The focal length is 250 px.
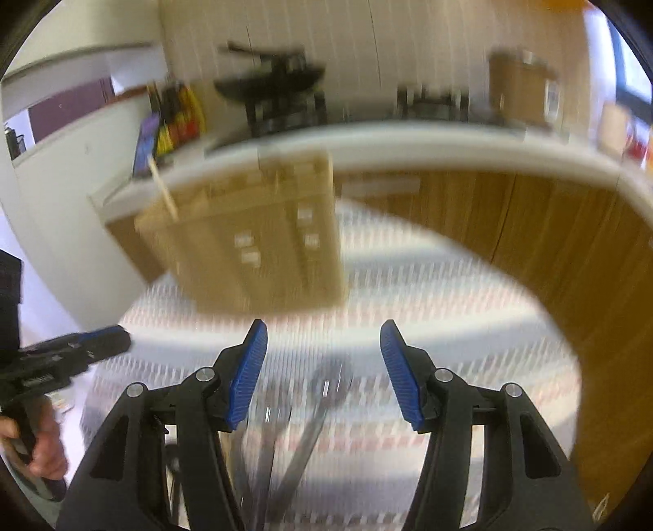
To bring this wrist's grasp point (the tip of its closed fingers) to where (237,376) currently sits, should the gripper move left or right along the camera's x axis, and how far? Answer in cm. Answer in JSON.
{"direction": "left", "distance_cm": 3.0}

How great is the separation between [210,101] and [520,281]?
4.153 ft

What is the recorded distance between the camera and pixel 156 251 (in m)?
0.21

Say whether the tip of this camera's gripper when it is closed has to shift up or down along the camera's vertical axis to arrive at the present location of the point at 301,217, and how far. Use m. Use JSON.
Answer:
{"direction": "up", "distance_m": 0.073}

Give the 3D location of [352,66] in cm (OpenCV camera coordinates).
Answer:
(9.6, -71.1, 68.8)

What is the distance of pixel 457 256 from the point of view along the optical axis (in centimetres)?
28.7

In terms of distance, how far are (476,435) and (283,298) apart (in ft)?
0.74

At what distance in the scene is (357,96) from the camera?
76.8cm

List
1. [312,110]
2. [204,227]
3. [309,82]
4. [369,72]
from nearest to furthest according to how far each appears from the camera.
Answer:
[204,227]
[309,82]
[312,110]
[369,72]

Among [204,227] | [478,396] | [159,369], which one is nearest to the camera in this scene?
[478,396]

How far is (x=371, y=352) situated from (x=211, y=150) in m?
0.51

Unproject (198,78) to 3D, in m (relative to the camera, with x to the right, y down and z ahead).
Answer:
(-0.496, -0.736, 0.687)

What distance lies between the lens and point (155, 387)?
217 millimetres

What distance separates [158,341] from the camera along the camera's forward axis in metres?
0.26

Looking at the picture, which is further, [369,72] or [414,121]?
[369,72]

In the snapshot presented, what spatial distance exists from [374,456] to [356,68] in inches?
39.92

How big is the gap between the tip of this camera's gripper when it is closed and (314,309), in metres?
0.14

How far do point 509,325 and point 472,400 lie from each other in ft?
0.69

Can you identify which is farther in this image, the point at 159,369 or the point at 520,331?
the point at 159,369

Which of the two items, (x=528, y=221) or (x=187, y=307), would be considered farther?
(x=528, y=221)

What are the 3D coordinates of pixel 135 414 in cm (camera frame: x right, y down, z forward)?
(-5.6, 4.4, 4.8)

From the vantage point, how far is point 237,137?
1.721 ft

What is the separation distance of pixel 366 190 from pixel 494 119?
45.8 cm

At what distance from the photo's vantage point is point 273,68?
0.39 meters

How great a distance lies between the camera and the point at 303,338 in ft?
0.81

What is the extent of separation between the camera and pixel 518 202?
41.8 centimetres

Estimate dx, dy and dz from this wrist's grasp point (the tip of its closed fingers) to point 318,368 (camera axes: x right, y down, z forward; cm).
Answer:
(-0.7, 5.9, 9.1)
